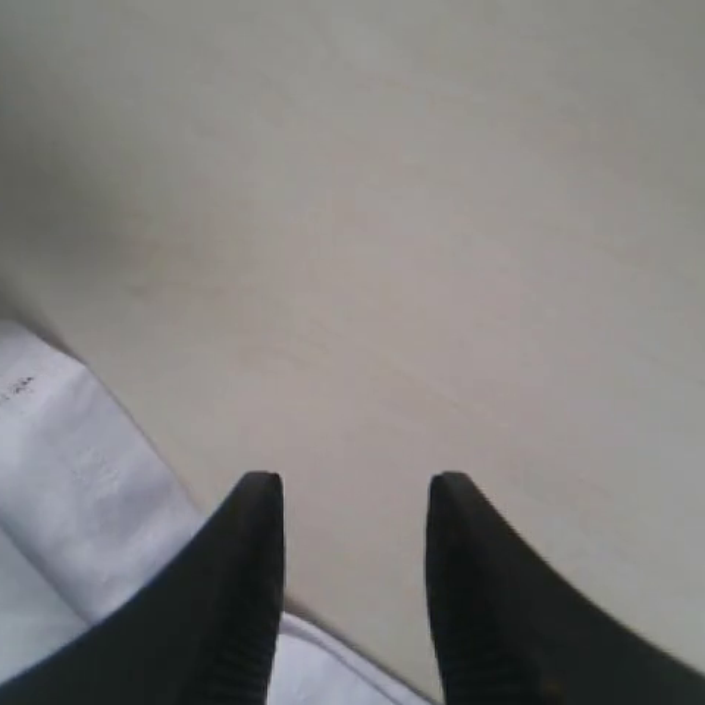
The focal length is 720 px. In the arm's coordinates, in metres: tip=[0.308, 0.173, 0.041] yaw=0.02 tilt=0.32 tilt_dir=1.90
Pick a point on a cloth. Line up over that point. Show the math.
Cloth: at (30, 434)
Spot straight below the gripper: (378, 452)
Gap right in the picture ≈ -0.087 m
Gap up in the picture ≈ 0.001 m
Picture right, in the arm's axes = (cos(yaw), sin(yaw)) = (cos(0.02), sin(0.02)) = (1.000, 0.020)
Picture up, in the arm's axes = (-sin(yaw), cos(yaw)) = (-0.020, 1.000)
Move = gap right × picture right + gap up × picture up = -0.087 × (1.000, 0.020) + 0.001 × (-0.020, 1.000) = (-0.087, -0.001) m
New position = tip + move = (0.308, 0.173) + (-0.087, -0.001) = (0.221, 0.172) m
Length of the move = √((-0.087)² + (-0.001)²) = 0.087 m
Already lined up (within 0.02 m)? 0.087 ≥ 0.02, so no
